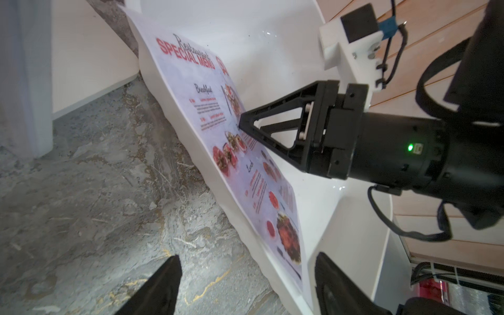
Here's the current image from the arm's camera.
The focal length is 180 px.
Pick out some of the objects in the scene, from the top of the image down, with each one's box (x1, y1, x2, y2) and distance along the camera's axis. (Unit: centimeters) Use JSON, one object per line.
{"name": "white board", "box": [52, 0, 139, 119], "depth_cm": 13.7}
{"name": "restaurant menu", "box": [123, 8, 302, 291], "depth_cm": 13.5}

